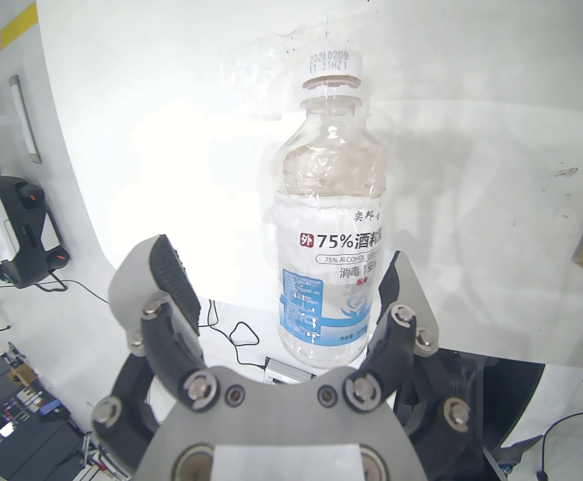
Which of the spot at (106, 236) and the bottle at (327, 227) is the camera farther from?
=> the spot at (106, 236)
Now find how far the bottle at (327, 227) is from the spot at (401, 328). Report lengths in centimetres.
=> 5.0 cm
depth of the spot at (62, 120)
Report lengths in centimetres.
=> 21.4 cm
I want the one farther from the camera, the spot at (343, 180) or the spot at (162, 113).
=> the spot at (162, 113)
